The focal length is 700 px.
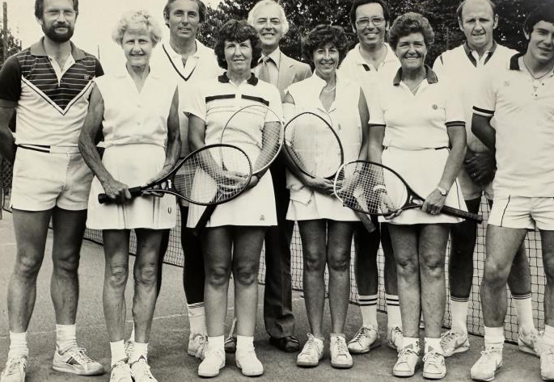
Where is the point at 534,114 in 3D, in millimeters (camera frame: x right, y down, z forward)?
(1385, -414, 3725)

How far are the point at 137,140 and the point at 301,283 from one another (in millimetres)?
3573

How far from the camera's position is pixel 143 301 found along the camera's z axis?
3775 millimetres

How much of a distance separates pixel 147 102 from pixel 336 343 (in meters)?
1.74

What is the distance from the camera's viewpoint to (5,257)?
23.4ft

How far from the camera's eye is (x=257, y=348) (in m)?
4.47

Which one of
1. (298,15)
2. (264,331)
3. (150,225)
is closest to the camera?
(150,225)

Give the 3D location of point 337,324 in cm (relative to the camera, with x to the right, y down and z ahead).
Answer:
(36, 78, 407)

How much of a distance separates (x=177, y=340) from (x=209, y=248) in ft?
3.45

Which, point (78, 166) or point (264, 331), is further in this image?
point (264, 331)

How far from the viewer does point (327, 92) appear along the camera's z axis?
162 inches

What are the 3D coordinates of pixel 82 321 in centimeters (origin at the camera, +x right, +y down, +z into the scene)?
(-141, 95, 504)

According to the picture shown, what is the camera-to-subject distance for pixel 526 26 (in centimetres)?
380

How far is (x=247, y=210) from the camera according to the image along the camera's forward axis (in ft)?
12.5

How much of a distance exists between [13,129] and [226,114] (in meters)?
1.31

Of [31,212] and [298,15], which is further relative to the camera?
[298,15]

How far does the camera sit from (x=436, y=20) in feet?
20.6

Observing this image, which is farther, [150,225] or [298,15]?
[298,15]

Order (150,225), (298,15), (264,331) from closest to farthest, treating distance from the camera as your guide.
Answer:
1. (150,225)
2. (264,331)
3. (298,15)

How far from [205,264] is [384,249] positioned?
1.17m

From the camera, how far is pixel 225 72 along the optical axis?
404 centimetres

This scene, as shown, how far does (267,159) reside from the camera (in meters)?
3.91

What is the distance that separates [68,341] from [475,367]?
2288 mm
